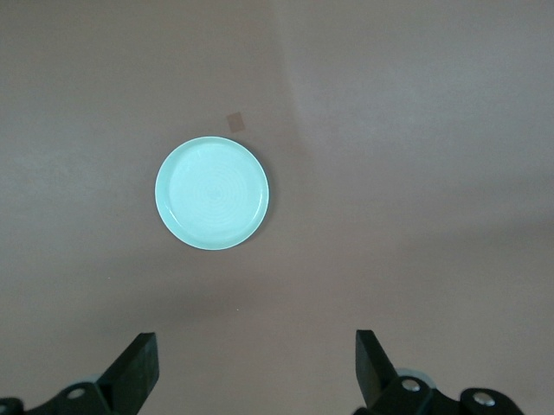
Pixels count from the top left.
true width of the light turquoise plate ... 18.7cm
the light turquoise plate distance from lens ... 55.9cm
